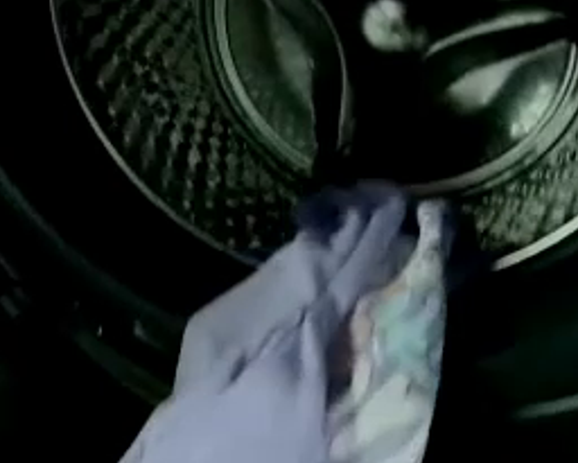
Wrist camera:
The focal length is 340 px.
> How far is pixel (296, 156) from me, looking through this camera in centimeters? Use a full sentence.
The depth of pixel (296, 156) is 60.5 centimeters.
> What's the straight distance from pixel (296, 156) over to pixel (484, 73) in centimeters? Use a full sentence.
The straight-line distance between pixel (296, 156) and pixel (484, 73) is 30.6 centimeters.
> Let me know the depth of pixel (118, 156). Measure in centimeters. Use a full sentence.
In this image, the depth of pixel (118, 156) is roughly 24.6 centimeters.
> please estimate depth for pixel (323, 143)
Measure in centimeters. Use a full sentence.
From the viewpoint of this photo, pixel (323, 143) is 56.7 centimeters away.
